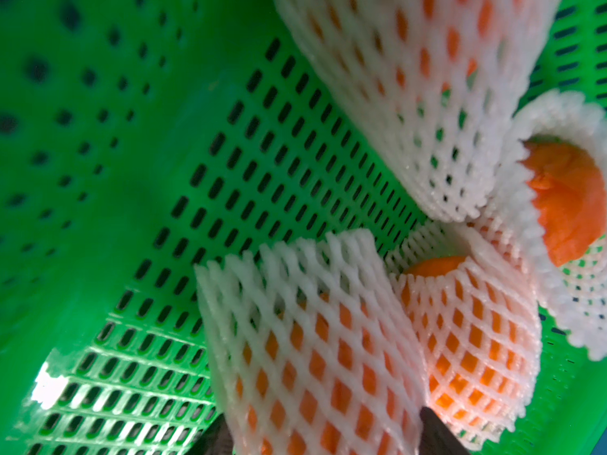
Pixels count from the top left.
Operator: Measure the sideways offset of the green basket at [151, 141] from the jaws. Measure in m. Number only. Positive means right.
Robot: -0.049
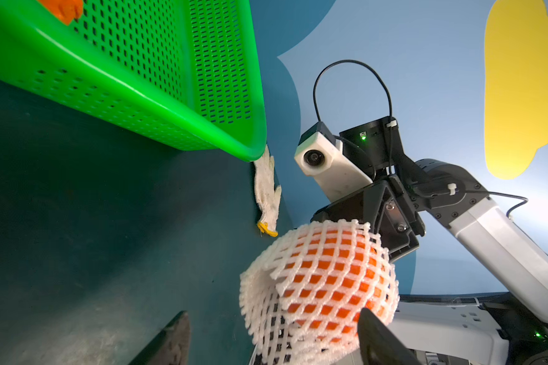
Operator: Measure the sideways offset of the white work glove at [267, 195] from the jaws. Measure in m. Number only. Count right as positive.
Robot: -0.017
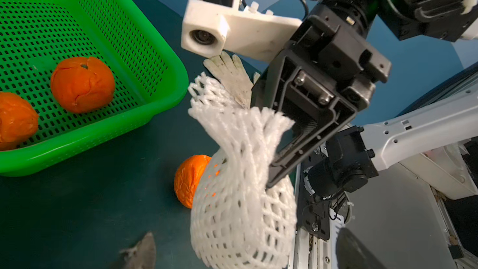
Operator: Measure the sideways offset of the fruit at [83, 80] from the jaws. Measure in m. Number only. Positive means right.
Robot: -0.206
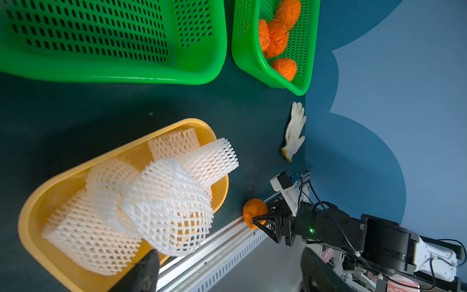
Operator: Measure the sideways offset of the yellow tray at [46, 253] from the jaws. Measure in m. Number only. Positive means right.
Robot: -0.182
